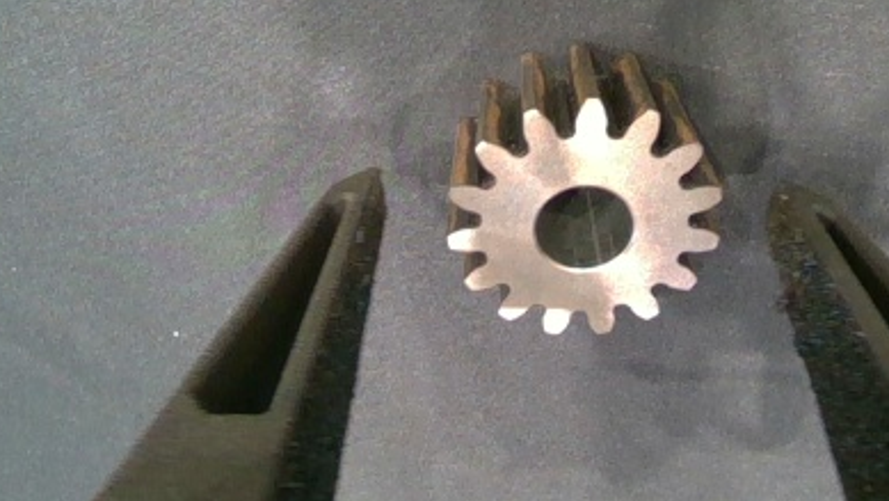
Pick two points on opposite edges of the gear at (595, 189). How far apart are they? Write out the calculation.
Real span: about 4.0 cm
Endpoints: (451, 189), (721, 189)
Span in pixels = 721 - 451 = 270 px
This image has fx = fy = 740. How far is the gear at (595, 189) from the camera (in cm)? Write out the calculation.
Distance from the camera = focal length * real span / span in pixels = 740 * 4.0 / 270 = 11.0 cm
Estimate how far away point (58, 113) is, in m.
0.130
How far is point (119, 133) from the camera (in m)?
0.132
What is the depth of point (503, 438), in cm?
17.5
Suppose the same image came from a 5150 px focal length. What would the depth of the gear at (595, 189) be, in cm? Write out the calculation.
Distance from the camera = focal length * real span / span in pixels = 5150 * 4.0 / 270 = 76.3 cm
